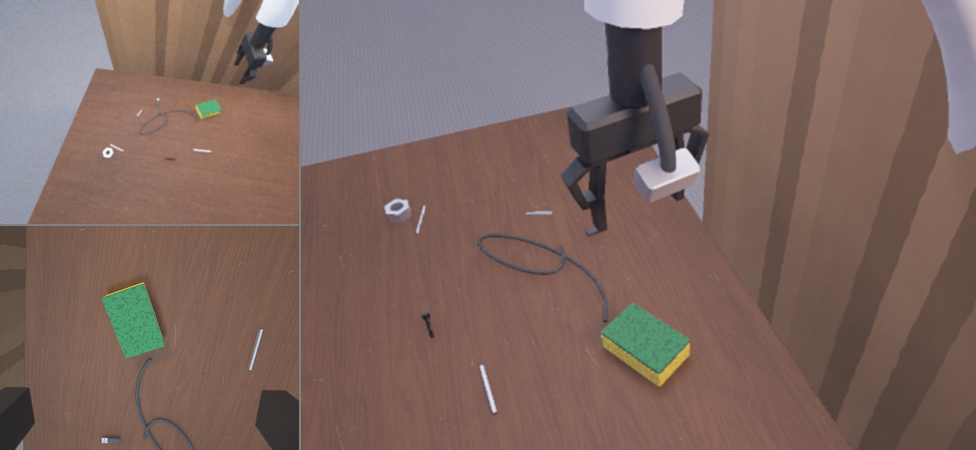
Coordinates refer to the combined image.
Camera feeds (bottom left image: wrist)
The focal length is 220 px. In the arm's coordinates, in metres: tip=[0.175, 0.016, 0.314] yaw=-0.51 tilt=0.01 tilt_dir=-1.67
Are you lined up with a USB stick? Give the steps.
USB stick: pixel (111, 440)
Where the gripper would land: (146, 300)
Gap right in the image ≈ -0.069 m
Gap up in the image ≈ -0.283 m
Image right, in the arm's axes = (cos(yaw), sin(yaw)) = (cos(-0.51), sin(-0.51)) = (0.873, -0.488)
Image up, in the arm's axes = (-sin(yaw), cos(yaw)) = (0.488, 0.873)
Move = gap right · image right + gap up · image up = -0.069 · (0.873, -0.488) + (-0.283) · (0.488, 0.873) = (-0.198, -0.213) m
New position = tip + move = (0.175, 0.016) + (-0.198, -0.213) = (-0.023, -0.197) m
Length of the move = √((-0.198)² + (-0.213)²) = 0.291 m
Lined up (within 0.02 m)? 0.291 ≥ 0.02, so no
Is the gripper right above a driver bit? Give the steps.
Driver bit: pixel (255, 348)
Where the gripper would land: (146, 300)
Gap right in the image ≈ 0.190 m
Gap up in the image ≈ -0.086 m
Image right, in the arm's axes = (cos(yaw), sin(yaw)) = (cos(-0.51), sin(-0.51)) = (0.873, -0.488)
Image up, in the arm's axes = (-sin(yaw), cos(yaw)) = (0.488, 0.873)
Move = gap right · image right + gap up · image up = 0.190 · (0.873, -0.488) + (-0.086) · (0.488, 0.873) = (0.124, -0.168) m
New position = tip + move = (0.175, 0.016) + (0.124, -0.168) = (0.299, -0.152) m
Length of the move = √(0.124² + (-0.168)²) = 0.209 m
Lined up (within 0.02 m)? 0.209 ≥ 0.02, so no
